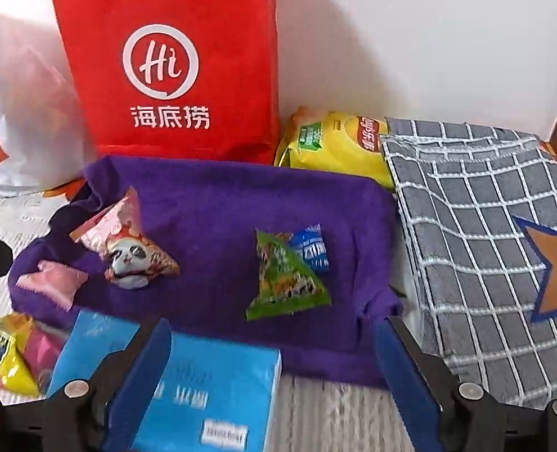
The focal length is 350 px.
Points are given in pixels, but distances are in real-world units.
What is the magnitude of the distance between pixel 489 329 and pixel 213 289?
246 mm

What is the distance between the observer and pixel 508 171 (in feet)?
1.156

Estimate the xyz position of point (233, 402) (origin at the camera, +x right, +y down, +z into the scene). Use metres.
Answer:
(-0.026, 0.105, 0.187)

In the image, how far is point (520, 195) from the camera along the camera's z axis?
1.115 ft

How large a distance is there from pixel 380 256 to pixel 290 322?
9.7 centimetres

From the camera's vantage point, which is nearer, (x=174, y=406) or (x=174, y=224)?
(x=174, y=406)

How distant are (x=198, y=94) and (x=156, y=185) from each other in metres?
0.125

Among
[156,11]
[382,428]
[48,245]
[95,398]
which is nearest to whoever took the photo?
[95,398]

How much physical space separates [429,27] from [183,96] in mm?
318

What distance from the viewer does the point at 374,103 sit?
1.466 ft

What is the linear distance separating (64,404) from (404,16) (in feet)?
1.549

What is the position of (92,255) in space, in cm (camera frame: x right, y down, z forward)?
(-19.6, 3.1, 32.8)

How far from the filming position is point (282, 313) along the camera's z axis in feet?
0.950

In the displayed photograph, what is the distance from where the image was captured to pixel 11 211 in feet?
1.233

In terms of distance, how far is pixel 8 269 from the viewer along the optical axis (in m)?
0.136

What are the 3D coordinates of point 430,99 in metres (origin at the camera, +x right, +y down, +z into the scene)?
(0.215, -0.179, 0.433)

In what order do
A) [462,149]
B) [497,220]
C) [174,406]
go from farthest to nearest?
[462,149] > [497,220] > [174,406]

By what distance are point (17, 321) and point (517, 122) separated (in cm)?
68.1

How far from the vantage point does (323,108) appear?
457mm

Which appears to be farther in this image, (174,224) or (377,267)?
(174,224)

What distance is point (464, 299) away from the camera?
0.836ft

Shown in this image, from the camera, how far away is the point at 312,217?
362 millimetres

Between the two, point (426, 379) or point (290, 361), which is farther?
point (290, 361)
